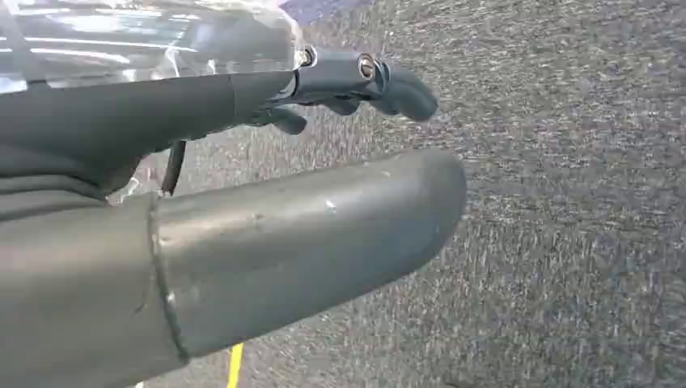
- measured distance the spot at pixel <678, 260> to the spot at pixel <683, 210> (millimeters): 29
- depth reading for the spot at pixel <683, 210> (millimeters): 197
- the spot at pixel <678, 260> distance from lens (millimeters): 195
